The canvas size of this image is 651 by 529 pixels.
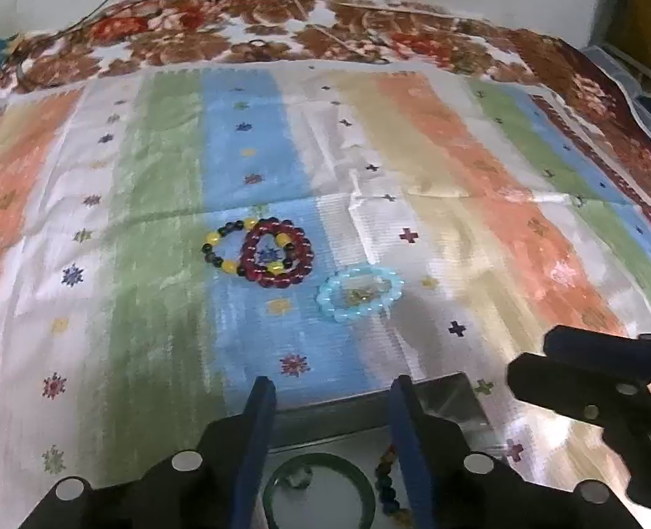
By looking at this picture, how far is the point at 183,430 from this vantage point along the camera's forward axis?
24.4 centimetres

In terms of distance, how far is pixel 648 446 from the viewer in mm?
66

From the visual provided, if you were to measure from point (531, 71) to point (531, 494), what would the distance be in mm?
1102

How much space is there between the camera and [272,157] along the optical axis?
1.543 ft

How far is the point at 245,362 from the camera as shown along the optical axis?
29.2cm

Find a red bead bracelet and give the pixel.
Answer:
(275, 253)

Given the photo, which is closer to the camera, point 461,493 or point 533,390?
point 461,493

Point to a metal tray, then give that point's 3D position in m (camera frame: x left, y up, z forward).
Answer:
(444, 391), at (-0.077, -0.081, 0.239)

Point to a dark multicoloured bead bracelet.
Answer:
(383,489)

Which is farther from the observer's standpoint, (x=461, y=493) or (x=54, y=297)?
(x=54, y=297)

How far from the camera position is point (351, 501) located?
0.229 m

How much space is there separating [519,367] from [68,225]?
0.420 metres

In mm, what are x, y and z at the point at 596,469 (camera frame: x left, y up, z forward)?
(-233, -171, 249)

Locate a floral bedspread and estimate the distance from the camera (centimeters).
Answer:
(259,24), 77.0 centimeters

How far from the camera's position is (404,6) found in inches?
35.01

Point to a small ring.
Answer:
[295, 479]

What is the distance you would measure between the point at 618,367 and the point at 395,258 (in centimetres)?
27.8

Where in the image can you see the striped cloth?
[67, 267]

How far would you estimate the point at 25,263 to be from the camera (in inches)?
12.42

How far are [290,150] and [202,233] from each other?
17.4 centimetres

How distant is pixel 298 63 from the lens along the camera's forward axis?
693 millimetres

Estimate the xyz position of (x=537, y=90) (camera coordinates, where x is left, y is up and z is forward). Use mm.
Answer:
(-529, 449, 837)

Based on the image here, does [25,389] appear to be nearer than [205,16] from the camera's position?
Yes
